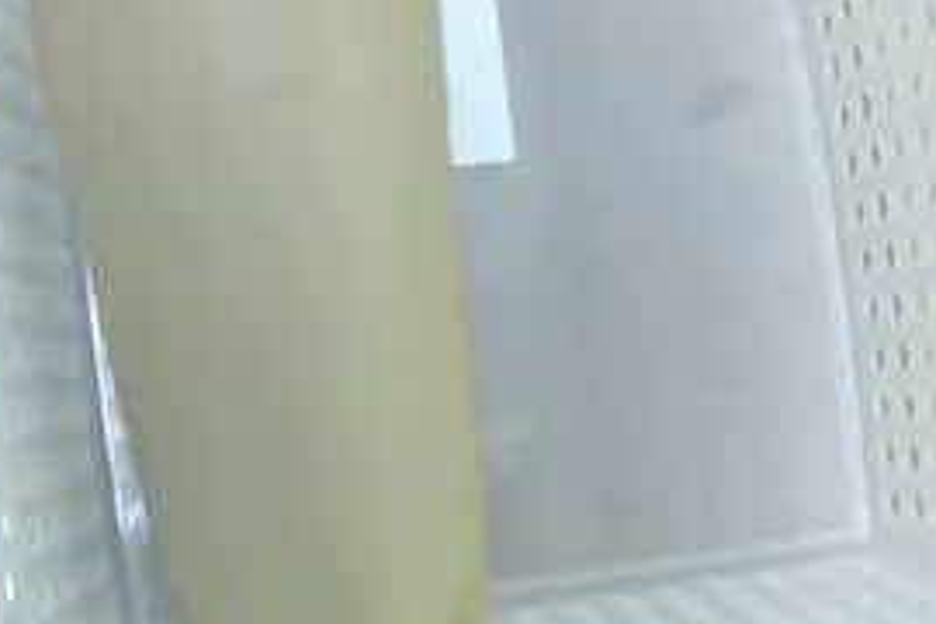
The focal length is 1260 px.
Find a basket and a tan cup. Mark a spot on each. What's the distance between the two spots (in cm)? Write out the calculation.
Basket: at (934, 258), depth ≈ 25.8 cm
Tan cup: at (272, 327), depth ≈ 23.0 cm
Gap in the image plane ≈ 14.6 cm
Depth gap = 25.8 - 23.0 = 2.8 cm
Total distance = sqrt(gap in the image plane^2 + depth gap^2) = sqrt(14.6^2 + 2.8^2) = 14.9 cm
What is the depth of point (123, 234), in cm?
23.2
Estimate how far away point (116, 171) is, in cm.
22.8
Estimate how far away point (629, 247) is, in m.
0.30
